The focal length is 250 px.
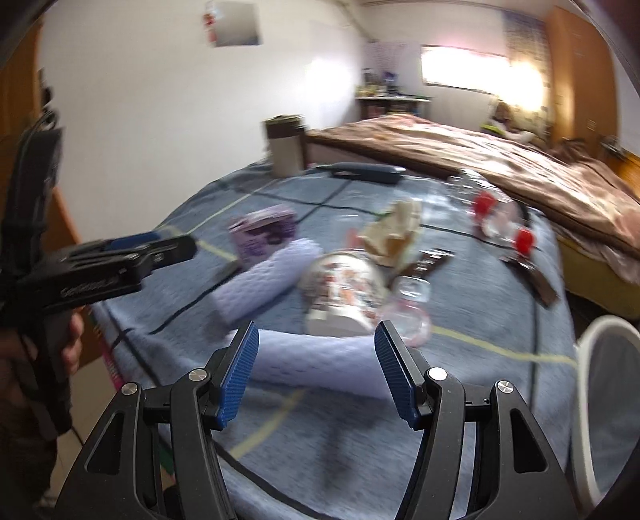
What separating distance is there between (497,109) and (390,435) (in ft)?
9.21

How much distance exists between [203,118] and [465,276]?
4.798 ft

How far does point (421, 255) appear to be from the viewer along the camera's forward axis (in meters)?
0.25

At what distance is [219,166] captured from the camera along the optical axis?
134.0 cm

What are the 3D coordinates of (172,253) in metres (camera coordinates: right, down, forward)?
(-0.095, -0.008, 0.147)

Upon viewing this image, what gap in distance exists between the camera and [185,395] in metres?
0.06

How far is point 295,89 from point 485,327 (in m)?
1.99

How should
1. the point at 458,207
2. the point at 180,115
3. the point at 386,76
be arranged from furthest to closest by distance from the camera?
1. the point at 386,76
2. the point at 180,115
3. the point at 458,207

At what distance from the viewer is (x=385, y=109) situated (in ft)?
7.16

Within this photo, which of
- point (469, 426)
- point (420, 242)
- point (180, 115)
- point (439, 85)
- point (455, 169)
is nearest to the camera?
point (469, 426)

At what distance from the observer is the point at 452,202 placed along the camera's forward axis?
34.3 cm

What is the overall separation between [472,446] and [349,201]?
0.35m

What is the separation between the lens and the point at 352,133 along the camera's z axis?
0.96 meters

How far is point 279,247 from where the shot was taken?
0.863ft

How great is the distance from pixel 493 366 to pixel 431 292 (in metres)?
0.09

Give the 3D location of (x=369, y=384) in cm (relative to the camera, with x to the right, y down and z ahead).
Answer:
(3.1, 6.6, 12.5)

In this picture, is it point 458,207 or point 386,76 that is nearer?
point 458,207

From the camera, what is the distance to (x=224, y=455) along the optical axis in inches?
4.20

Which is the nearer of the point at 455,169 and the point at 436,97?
the point at 455,169

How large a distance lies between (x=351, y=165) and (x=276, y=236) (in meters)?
0.28

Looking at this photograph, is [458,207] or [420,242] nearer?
[420,242]

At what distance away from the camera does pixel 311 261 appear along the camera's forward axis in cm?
23.5

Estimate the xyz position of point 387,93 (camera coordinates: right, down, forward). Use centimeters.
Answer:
(78.8, -183.8, 207.5)
